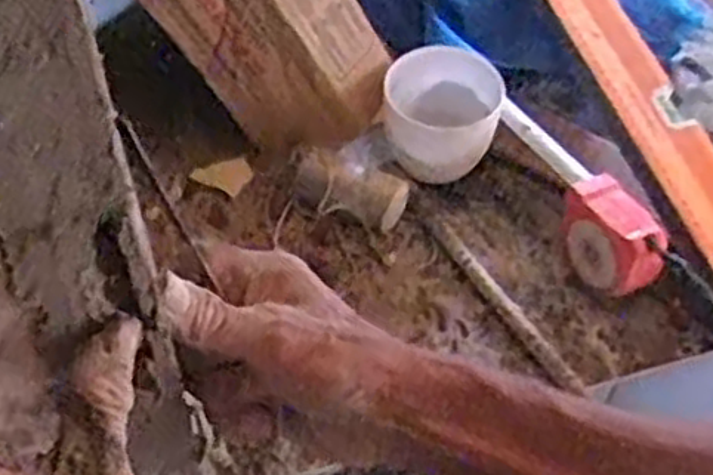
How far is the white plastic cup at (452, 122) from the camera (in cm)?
79.7
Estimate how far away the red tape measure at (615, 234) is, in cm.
71.5
